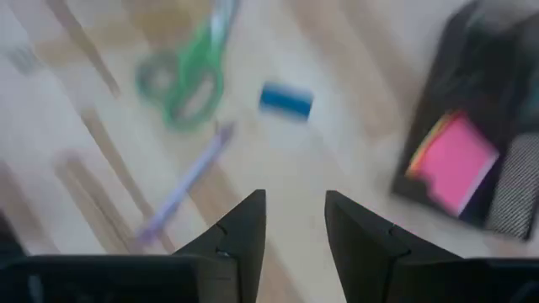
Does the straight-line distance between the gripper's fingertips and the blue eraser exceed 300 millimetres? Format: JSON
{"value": false}
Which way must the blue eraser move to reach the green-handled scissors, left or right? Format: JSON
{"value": "left"}
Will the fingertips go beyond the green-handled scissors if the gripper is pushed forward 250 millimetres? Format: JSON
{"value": true}
